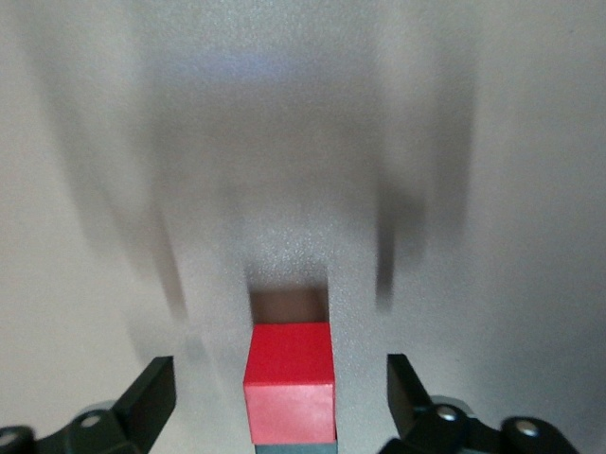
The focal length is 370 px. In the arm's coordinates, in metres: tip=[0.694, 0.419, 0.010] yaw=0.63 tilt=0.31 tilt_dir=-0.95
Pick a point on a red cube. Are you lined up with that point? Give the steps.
Red cube: at (289, 379)
Going straight down, the gripper lands at: (281, 361)
Offset right in the picture ≈ 0.005 m
Offset up in the picture ≈ 0.015 m (as if seen from straight overhead; perspective puts the point's pixel below the landing spot)
Picture right, in the arm's axes = (cos(yaw), sin(yaw)) = (cos(0.63), sin(0.63)) = (0.808, 0.589)
Picture up, in the arm's axes = (-sin(yaw), cos(yaw)) = (-0.589, 0.808)
Move = offset right · picture right + offset up · picture up = 0.005 · (0.808, 0.589) + 0.015 · (-0.589, 0.808) = (-0.005, 0.015) m
Goal = tip + move = (0.694, 0.419) + (-0.005, 0.015) = (0.689, 0.434) m
Distance to move = √((-0.005)² + 0.015²) = 0.016 m
Lined up (within 0.02 m)? 0.016 < 0.02, so yes
